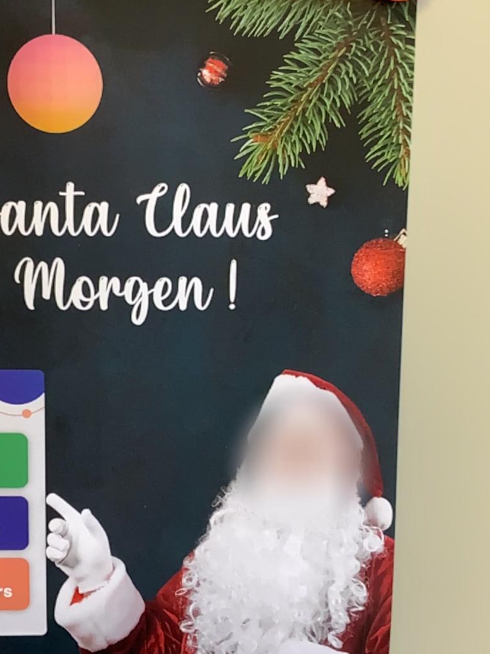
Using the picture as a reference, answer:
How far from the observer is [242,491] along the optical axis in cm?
45

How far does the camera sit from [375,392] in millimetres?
451

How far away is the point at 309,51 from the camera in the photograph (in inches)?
16.8

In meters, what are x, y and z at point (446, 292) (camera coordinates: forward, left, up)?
(0.45, -0.09, 0.01)

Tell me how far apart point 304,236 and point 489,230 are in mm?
80

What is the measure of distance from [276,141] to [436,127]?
0.07 metres

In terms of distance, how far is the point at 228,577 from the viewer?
17.7 inches

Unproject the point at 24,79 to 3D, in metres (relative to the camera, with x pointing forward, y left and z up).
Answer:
(0.41, 0.09, 0.10)

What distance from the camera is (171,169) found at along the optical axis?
42 cm

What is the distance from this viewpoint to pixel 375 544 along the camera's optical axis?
0.46 metres

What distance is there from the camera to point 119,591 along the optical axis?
0.45m

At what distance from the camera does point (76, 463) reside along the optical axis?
43 centimetres

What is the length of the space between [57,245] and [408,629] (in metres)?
0.24

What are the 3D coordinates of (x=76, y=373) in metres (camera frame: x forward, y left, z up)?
(0.43, 0.07, -0.02)

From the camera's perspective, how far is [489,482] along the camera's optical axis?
1.53 feet
